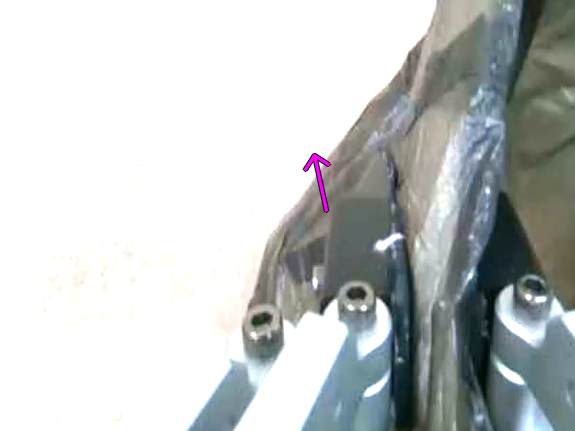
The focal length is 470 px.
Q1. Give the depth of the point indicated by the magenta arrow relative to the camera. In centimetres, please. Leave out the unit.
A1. 58.1

